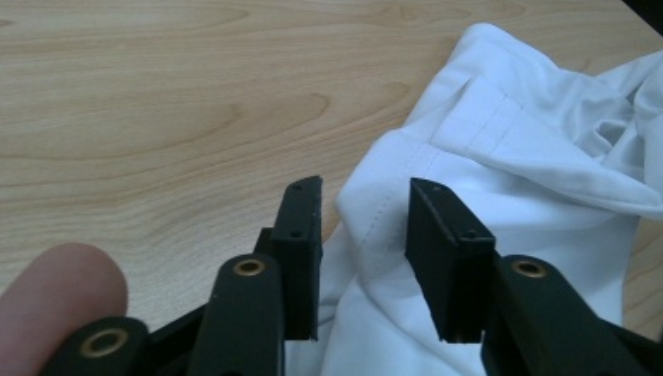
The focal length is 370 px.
Comparing how far the cloth at <525, 152> and point <144, 36> are from the camera, the nearer is the cloth at <525, 152>.
The camera is separated from point <298, 178> by 15 cm.
Of point <339, 354> and point <171, 156>, the one with the larger depth is point <171, 156>.
In this photo, of point <629, 287> and point <222, 301>, the more distant one is point <629, 287>.
From the lens, point <610, 132> is about 18 cm away.
The vector from point <339, 354> to the cloth at <525, 152> has a length of 8 cm.
